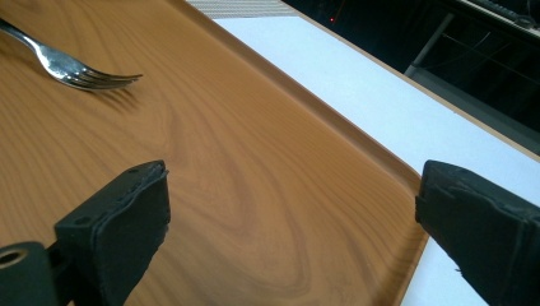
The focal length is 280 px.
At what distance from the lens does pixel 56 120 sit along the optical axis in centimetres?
15.1

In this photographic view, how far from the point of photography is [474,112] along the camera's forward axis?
156.2 cm

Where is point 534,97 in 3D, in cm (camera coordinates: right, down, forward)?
(143.9, -30.0, 149.7)

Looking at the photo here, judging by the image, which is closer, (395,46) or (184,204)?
(184,204)

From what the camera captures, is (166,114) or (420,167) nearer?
(166,114)

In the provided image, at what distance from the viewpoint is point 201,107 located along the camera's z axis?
0.200m

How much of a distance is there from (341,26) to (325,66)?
1.753 metres

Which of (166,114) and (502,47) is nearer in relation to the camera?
(166,114)

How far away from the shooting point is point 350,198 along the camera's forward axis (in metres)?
0.183

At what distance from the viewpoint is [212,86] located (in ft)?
0.734

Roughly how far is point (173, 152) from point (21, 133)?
74 millimetres

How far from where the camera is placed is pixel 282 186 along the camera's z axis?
169mm

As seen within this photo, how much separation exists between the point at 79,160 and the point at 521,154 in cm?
47.1

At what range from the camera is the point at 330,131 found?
0.232 meters

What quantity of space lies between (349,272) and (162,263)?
9.2 centimetres

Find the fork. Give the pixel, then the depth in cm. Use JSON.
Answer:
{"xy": [70, 69], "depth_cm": 17.8}

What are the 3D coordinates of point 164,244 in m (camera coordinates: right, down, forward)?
(-0.046, 0.040, 0.122)

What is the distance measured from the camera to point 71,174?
0.131 metres
